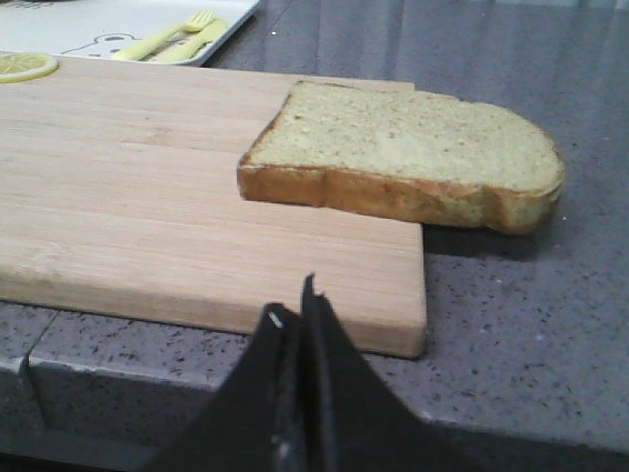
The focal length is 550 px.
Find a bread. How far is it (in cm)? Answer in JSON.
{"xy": [408, 151], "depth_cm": 25.7}
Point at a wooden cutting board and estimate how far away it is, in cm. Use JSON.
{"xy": [103, 182], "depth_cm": 26.0}
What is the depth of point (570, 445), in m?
0.17
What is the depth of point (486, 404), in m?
0.18
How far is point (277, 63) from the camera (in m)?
0.47
